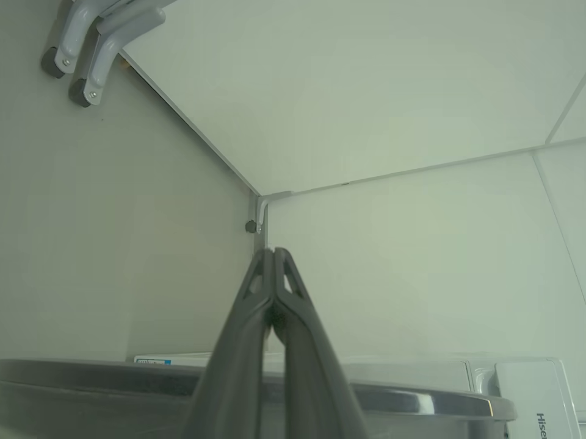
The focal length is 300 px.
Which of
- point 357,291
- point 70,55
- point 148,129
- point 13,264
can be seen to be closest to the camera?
point 13,264

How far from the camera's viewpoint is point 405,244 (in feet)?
3.49

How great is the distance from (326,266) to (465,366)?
702 mm

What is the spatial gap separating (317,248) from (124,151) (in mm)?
744

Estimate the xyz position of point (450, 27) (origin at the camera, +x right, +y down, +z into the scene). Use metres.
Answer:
(0.339, -0.413, 0.641)

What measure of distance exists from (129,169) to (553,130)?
4.021ft

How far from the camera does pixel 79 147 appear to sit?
59.5 cm

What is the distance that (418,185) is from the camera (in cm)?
112.5

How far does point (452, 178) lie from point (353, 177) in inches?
13.43

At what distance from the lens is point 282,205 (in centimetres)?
129.9

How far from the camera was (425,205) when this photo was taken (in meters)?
1.09

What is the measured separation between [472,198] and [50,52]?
1.23m

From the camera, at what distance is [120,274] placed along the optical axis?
0.66 meters

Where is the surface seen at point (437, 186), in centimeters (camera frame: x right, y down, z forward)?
(51.4, -11.9, 109.9)

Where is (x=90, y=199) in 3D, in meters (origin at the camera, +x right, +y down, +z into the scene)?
(-0.439, -0.044, 0.609)

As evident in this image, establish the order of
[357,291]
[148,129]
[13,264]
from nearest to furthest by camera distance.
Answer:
[13,264], [148,129], [357,291]

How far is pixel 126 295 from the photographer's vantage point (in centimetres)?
67.0

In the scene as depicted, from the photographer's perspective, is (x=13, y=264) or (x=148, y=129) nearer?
(x=13, y=264)

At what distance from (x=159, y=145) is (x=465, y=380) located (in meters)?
0.87

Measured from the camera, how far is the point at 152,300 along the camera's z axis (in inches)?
29.19

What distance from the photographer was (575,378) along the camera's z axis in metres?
0.79

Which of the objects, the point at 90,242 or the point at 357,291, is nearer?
the point at 90,242

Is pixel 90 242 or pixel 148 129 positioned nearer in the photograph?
pixel 90 242
